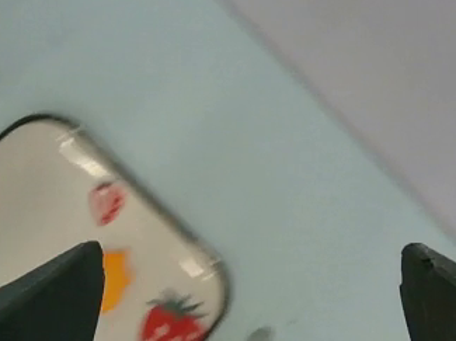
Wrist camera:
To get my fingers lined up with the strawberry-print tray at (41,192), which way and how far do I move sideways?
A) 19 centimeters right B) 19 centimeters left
B)
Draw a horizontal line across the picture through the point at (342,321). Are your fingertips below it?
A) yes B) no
B)
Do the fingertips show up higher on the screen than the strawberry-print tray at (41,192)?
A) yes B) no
B)
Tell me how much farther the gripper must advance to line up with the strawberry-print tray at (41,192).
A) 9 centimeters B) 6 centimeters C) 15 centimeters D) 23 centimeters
D)
